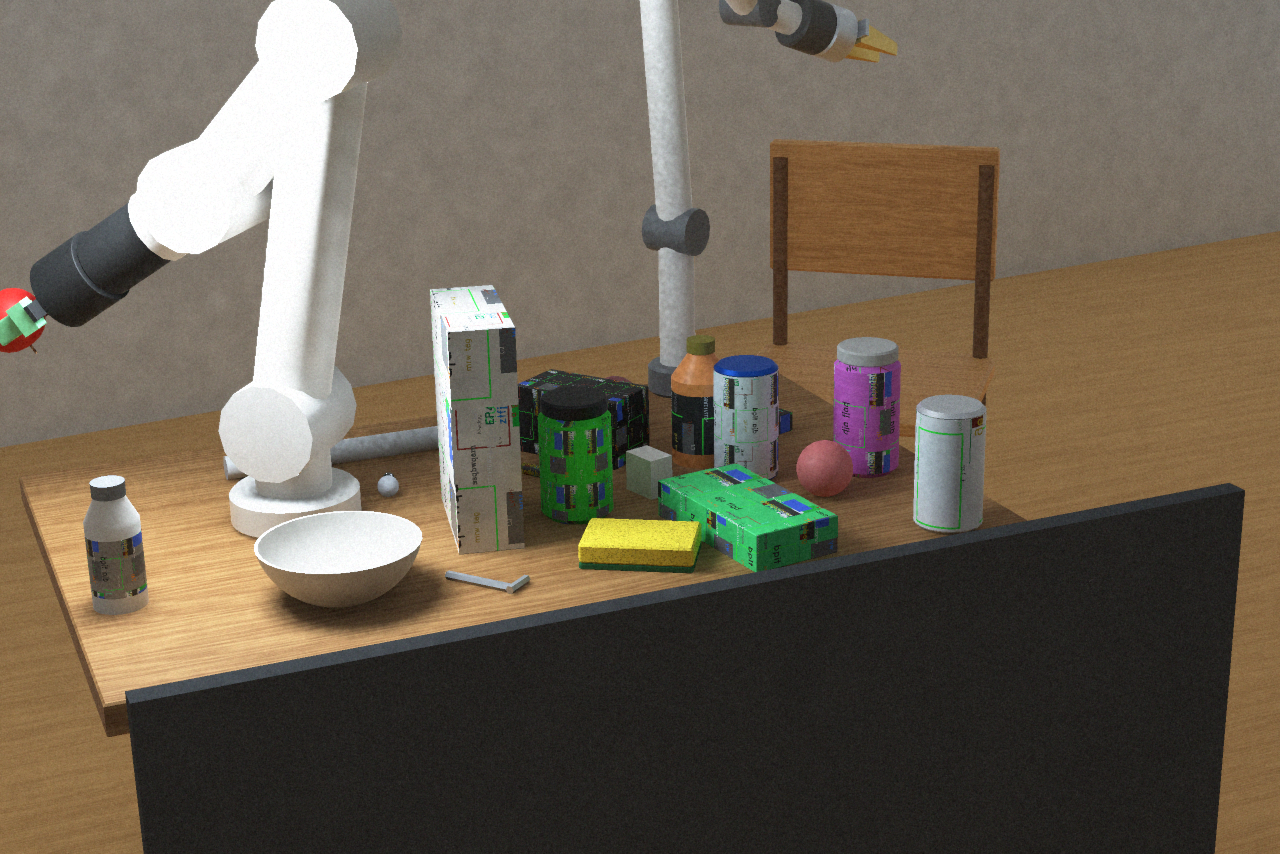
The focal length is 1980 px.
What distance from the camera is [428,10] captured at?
4.911 metres

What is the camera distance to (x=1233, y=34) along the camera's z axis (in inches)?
243.26

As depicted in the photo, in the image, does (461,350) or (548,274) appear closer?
(461,350)

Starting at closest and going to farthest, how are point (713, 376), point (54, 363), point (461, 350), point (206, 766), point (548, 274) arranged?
point (206, 766)
point (461, 350)
point (713, 376)
point (54, 363)
point (548, 274)

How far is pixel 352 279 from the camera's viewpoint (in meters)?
5.015

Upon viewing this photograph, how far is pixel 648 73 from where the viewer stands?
7.172ft

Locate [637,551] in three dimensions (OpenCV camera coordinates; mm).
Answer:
(-2, 114, 1813)

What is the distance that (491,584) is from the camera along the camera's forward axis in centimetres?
178.6

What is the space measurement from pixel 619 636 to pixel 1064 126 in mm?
4827

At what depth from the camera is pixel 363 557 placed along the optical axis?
1.830 metres

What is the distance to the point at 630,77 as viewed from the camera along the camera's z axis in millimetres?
5227

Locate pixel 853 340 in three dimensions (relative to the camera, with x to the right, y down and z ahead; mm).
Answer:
(220, -89, 2041)

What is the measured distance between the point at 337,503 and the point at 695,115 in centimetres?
358.5

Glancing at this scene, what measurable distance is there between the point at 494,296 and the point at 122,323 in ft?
10.060

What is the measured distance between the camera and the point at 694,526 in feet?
6.091

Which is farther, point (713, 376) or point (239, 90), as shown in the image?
point (713, 376)

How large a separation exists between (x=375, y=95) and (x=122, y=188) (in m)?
0.664

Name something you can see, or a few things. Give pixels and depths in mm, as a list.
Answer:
- sponge (640, 545): 1815 mm
- bulb (388, 485): 2005 mm
